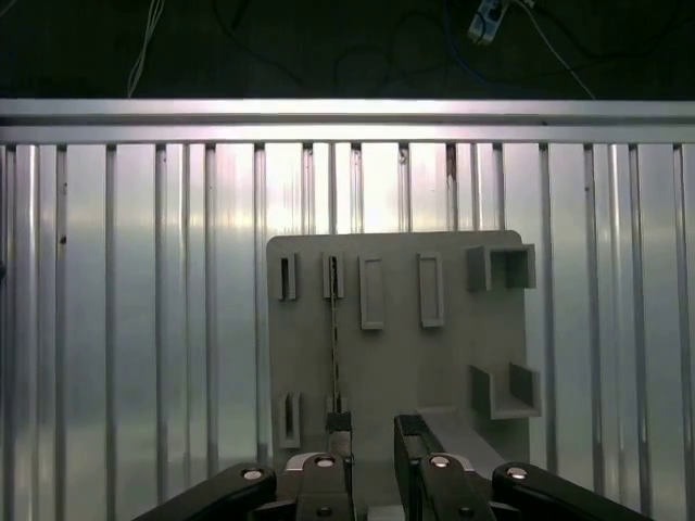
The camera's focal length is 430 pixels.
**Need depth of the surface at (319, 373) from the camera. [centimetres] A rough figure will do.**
Close to 34 centimetres.

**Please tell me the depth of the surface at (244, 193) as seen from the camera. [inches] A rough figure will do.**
14 inches or so.

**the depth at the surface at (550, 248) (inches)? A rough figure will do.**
Roughly 14 inches.

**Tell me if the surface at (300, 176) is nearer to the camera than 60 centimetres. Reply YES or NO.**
YES

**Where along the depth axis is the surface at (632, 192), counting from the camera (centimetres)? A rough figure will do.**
It's roughly 37 centimetres from the lens.

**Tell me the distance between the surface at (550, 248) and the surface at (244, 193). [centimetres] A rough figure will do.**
26 centimetres

